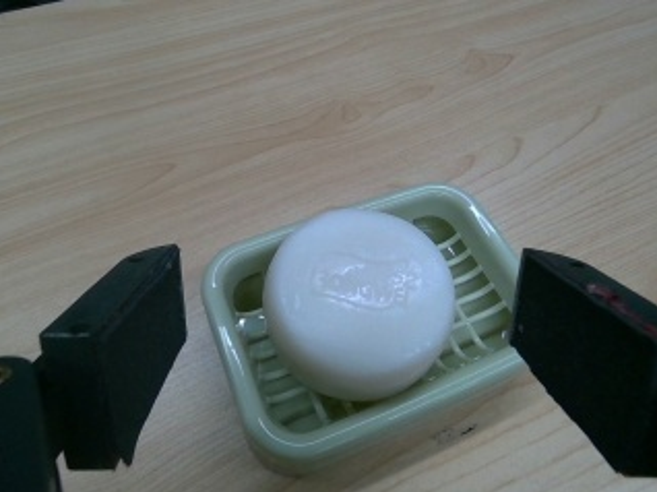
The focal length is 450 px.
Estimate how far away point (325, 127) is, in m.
0.255
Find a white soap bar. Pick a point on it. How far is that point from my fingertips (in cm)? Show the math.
Where the fingertips would meet: at (342, 278), depth ≈ 11.4 cm
White soap bar: at (360, 302), depth ≈ 14.4 cm
Ahead = object depth - fingertip depth = 14.4 - 11.4 = 3.0 cm
Right of the fingertips ≈ 0.9 cm
Down from the fingertips ≈ 1.0 cm
Total distance = sqrt(ahead^2 + right^2 + down^2) = sqrt(3.0^2 + 0.9^2 + 1.0^2) = 3.3 cm
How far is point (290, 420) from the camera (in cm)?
15.1
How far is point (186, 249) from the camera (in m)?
0.212
